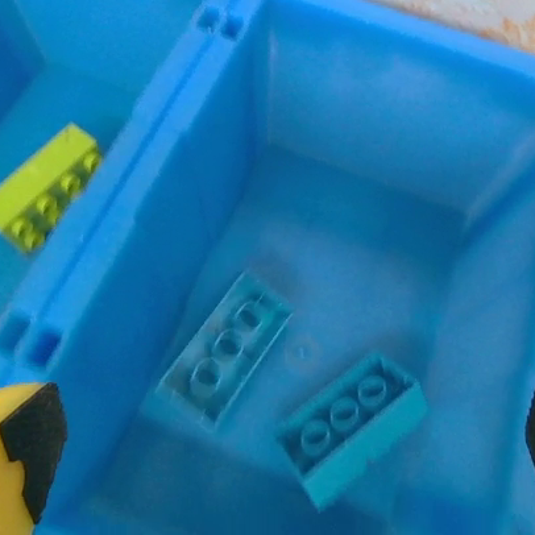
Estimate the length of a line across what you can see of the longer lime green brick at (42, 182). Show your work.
Actual size ≈ 6.5 cm
Edges: (2, 233), (83, 131)
Size in pixels = √((83 - 2)² + (233 - 131)²) = 130 px
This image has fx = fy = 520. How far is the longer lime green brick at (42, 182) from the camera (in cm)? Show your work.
Depth = focal length · actual size / size in pixels = 520 · 6.5 / 130 = 26.0 cm
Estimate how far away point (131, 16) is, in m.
0.259
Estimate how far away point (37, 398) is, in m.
0.084
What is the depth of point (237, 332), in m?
0.241
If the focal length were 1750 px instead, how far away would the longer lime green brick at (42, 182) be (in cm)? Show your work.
Depth = focal length · actual size / size in pixels = 1750 · 6.5 / 130 = 87.5 cm
